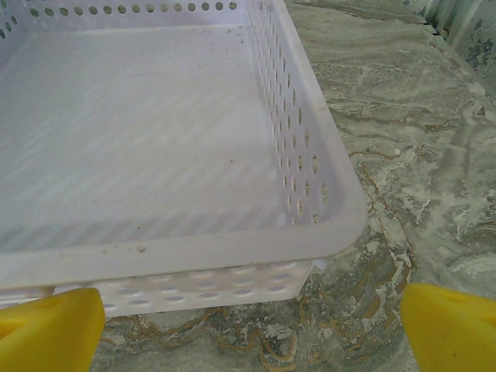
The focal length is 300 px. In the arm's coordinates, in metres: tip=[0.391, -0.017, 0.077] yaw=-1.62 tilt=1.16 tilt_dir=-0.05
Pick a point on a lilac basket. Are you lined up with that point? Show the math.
Lilac basket: pixel (194, 252)
Where the gripper would land if lowered straight down: (252, 349)
Offset right in the picture ≈ -0.017 m
Offset up in the picture ≈ 0.009 m
Picture right, in the arm's axes = (cos(yaw), sin(yaw)) = (cos(-1.62), sin(-1.62)) = (-0.049, -0.999)
Picture up, in the arm's axes = (-sin(yaw), cos(yaw)) = (0.999, -0.049)
Move = offset right × picture right + offset up × picture up = -0.017 × (-0.049, -0.999) + 0.009 × (0.999, -0.049) = (0.010, 0.017) m
New position = tip + move = (0.391, -0.017) + (0.010, 0.017) = (0.401, 0.000) m
Distance to move = √(0.010² + 0.017²) = 0.01972 m
Lined up (within 0.02 m)? 0.01972 < 0.02, so yes
